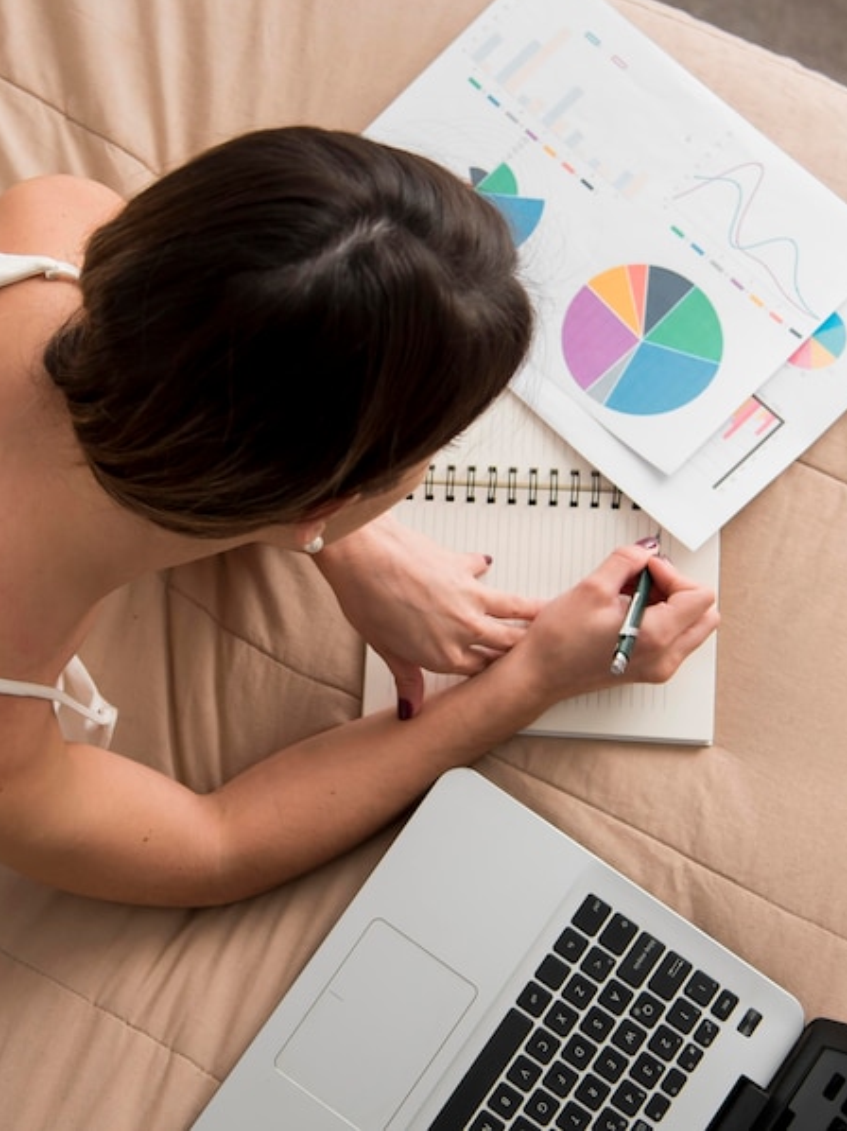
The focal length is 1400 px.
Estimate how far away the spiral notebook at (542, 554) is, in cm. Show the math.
Edge pixels: (364, 655), (717, 653)
Real size ~ 25.5 cm
Size in the image = sqrt((717 - 364)**2 + (655 - 653)**2) = 353 px
Distance from the camera = focal length * real size / size in the image = 1400 * 25.5 / 353 = 101.1 cm
